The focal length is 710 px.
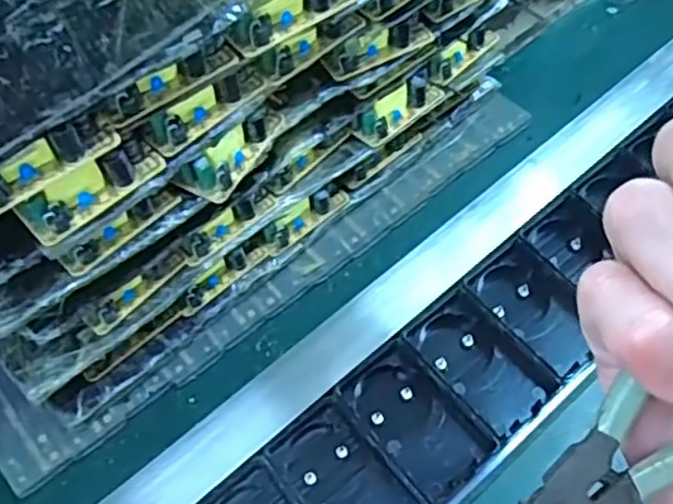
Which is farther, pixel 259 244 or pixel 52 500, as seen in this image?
pixel 259 244

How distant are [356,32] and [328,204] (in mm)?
116

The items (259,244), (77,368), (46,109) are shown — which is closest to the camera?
(46,109)

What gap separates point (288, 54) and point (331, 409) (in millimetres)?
173

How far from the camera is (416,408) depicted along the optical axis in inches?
13.44

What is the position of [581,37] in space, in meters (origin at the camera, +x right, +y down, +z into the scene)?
(0.191, -0.166, 0.554)

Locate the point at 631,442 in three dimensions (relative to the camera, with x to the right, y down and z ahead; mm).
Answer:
(79, 51, 185)

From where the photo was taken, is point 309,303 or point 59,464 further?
point 309,303

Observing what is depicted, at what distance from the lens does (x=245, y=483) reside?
0.322 metres

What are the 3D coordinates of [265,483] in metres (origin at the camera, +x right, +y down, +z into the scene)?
(-0.033, 0.108, 0.323)

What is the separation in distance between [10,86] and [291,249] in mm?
198

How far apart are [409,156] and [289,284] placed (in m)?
0.120

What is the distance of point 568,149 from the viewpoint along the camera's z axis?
1.326ft

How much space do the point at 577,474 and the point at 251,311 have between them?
0.279 meters

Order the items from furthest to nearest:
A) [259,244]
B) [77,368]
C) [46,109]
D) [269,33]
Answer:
[259,244] > [77,368] > [269,33] > [46,109]

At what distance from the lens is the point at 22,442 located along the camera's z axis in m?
0.394

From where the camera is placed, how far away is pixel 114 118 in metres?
0.302

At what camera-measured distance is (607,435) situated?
17.2cm

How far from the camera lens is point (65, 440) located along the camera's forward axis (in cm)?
39.4

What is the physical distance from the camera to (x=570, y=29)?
1.830 ft

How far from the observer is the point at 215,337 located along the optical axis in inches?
16.51

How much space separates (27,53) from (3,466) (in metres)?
0.229

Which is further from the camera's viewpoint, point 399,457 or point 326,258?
point 326,258
